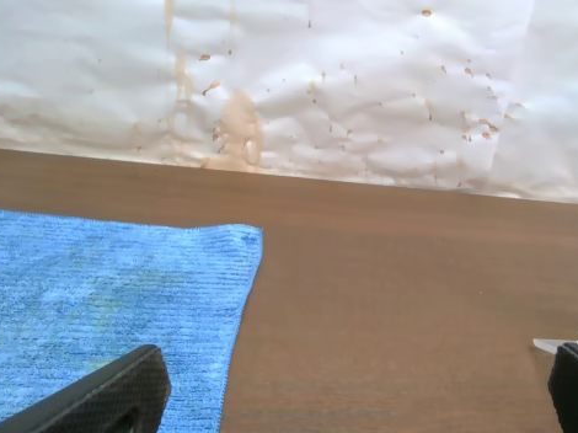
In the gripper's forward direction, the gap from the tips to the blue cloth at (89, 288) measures 7.8 in.
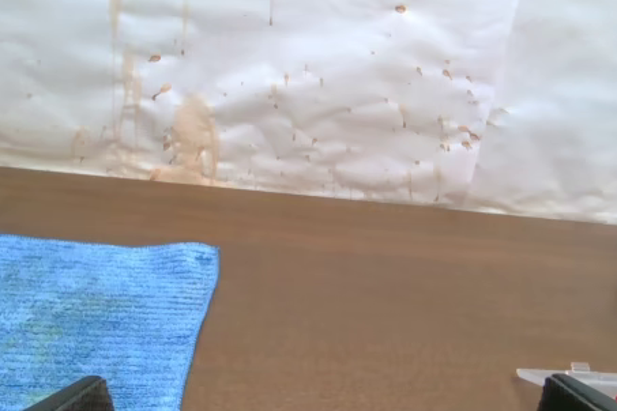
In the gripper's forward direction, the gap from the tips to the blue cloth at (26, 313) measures 7.8 in.
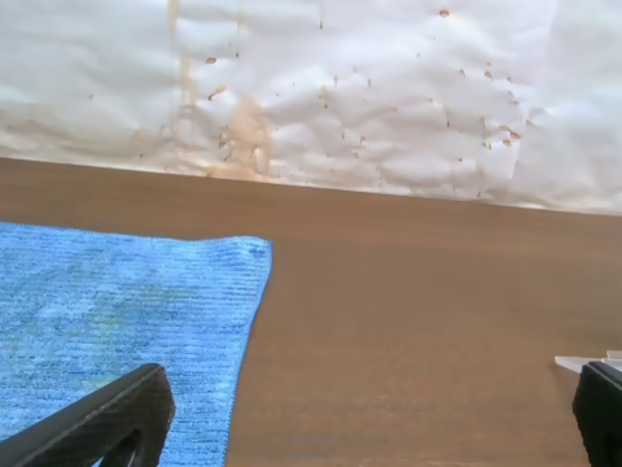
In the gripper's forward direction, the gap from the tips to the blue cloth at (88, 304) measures 7.8 in.
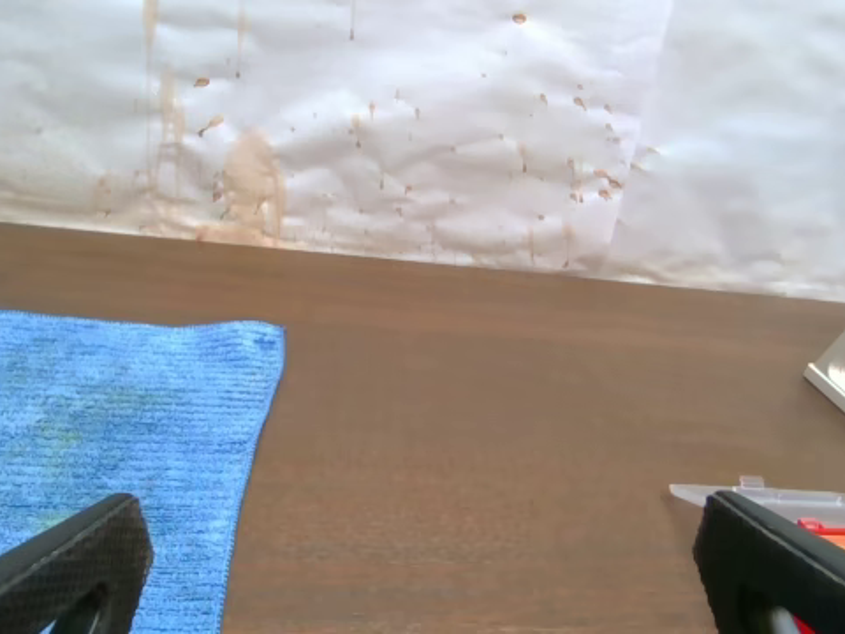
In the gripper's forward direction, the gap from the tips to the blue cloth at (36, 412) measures 7.8 in.
